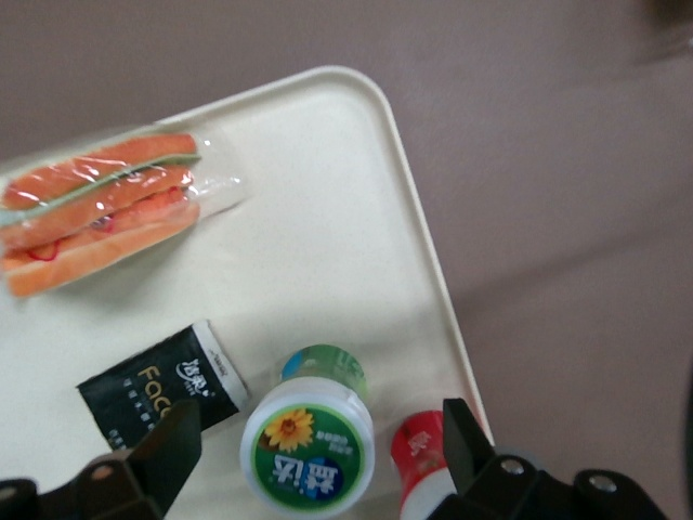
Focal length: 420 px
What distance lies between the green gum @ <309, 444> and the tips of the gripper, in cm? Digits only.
2.4

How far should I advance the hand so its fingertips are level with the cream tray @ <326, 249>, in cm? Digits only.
9.7

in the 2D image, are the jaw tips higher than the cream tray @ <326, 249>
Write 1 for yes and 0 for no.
0

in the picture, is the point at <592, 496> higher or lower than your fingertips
lower

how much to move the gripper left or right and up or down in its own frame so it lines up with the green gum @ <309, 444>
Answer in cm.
0.7 to the left / 2.1 down

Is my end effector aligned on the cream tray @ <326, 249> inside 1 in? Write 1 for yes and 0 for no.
0

